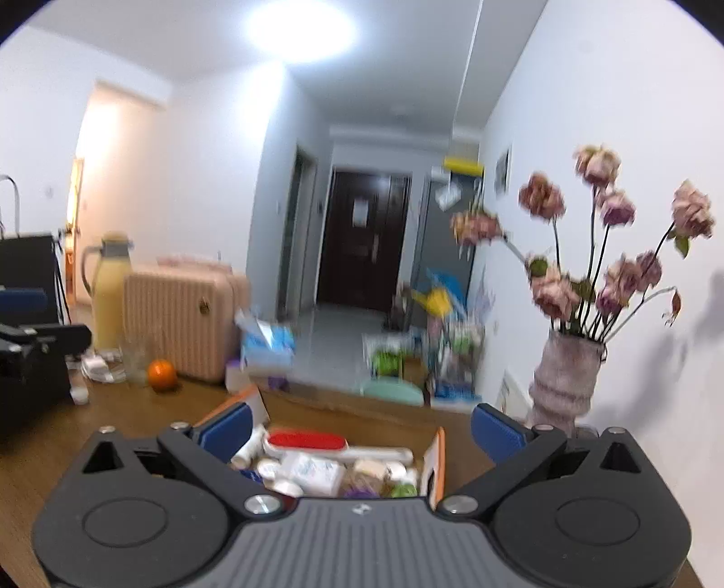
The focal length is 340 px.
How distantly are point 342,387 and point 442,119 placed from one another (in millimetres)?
3182

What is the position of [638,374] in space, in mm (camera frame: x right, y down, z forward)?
(588, 102, 535)

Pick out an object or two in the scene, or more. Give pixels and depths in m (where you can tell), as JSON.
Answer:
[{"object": "white printed packet", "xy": [312, 470], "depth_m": 0.406}, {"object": "white bottle", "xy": [249, 448]}, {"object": "brown wooden counter", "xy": [113, 420], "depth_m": 0.461}]

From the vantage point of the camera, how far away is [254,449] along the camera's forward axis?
1.519 feet

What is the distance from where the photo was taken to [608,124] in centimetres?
66.3

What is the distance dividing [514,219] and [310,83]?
8.622 feet

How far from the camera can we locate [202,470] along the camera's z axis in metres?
0.065

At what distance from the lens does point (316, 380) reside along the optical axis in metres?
2.638

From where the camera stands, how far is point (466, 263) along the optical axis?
2962 millimetres

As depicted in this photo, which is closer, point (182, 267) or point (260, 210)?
point (182, 267)

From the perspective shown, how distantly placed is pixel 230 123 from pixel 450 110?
2281 mm

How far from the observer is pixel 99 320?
0.666 meters

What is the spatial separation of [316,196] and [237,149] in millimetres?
1740

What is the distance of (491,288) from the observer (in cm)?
213.5

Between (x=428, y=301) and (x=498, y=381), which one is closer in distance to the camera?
(x=498, y=381)

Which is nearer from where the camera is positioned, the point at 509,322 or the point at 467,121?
the point at 509,322

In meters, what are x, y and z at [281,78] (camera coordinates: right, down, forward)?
(-0.761, -2.322, 2.439)

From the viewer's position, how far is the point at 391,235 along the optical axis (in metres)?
4.675
